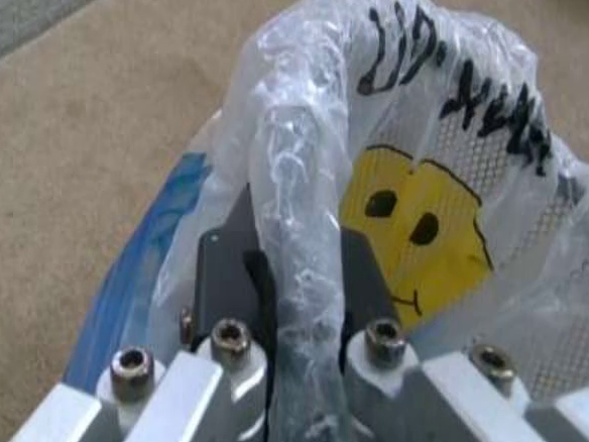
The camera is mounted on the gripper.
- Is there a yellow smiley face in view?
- Yes, there is.
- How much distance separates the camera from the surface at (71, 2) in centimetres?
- 67.7 centimeters
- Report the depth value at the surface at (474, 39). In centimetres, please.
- 19.2 centimeters
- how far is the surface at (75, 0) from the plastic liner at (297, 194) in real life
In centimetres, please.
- 70.2 centimeters
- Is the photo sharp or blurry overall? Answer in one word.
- Blurry
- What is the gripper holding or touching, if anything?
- The gripper has a fold of clear plastic between its fingers.
